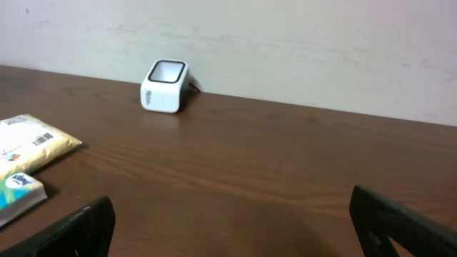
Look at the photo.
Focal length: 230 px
<question>What's the sideways correction so the jaws line up with the small barcode at pixel (x=46, y=136), in cm? Roughly is fine.</question>
<answer>28 centimetres left.</answer>
<question>I need to line up with the small blue-green packet. How far sideways, in cm? Roughly is fine.</question>
<answer>24 centimetres left.</answer>
<question>What's the along-axis gap between the gripper tips and the small blue-green packet, in cm? Roughly is fine.</question>
<answer>Approximately 14 centimetres.</answer>
<question>How far must the end effector move forward until its tips are level with the small barcode at pixel (x=46, y=136), in cm? Roughly is fine.</question>
<answer>Approximately 24 centimetres.</answer>
